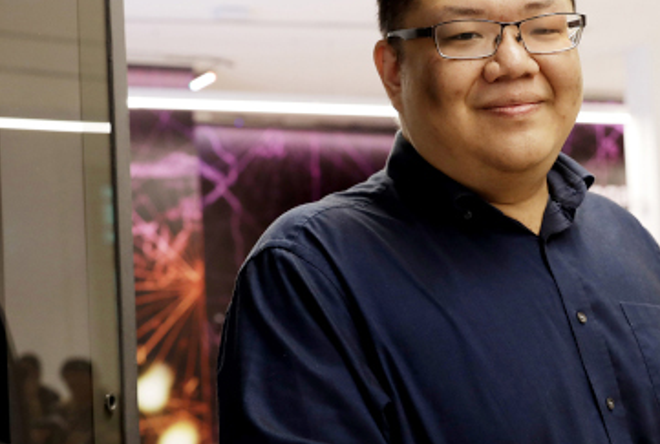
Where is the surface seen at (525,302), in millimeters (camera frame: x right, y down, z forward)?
(211, 87, 1165)

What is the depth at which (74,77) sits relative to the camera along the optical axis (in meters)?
0.93

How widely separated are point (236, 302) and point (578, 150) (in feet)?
26.0

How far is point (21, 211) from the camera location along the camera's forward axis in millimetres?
855

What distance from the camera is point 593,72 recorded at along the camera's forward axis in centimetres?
764

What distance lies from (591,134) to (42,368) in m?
8.26

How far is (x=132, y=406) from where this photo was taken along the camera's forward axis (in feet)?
3.02

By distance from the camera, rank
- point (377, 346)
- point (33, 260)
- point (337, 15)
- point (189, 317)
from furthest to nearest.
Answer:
point (189, 317)
point (337, 15)
point (377, 346)
point (33, 260)

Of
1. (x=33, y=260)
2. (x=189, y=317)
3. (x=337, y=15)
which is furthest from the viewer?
(x=189, y=317)

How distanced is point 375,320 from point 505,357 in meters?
0.15

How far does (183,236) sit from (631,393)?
619 cm

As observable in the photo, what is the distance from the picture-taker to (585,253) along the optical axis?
1283mm

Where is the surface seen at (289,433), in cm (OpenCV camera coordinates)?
(-4, 19, 96)

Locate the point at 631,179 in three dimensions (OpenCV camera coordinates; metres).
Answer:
(1.87, -0.26, 6.69)

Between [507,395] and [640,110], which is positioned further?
[640,110]

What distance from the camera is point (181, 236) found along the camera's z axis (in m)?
7.25

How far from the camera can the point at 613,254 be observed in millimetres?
1315

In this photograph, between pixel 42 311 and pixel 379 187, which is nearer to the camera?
pixel 42 311

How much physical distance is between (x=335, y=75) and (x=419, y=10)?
20.9 feet

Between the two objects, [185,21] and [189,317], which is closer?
[185,21]

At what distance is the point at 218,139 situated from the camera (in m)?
7.91

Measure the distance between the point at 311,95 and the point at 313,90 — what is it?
0.48 ft

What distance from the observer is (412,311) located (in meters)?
1.09
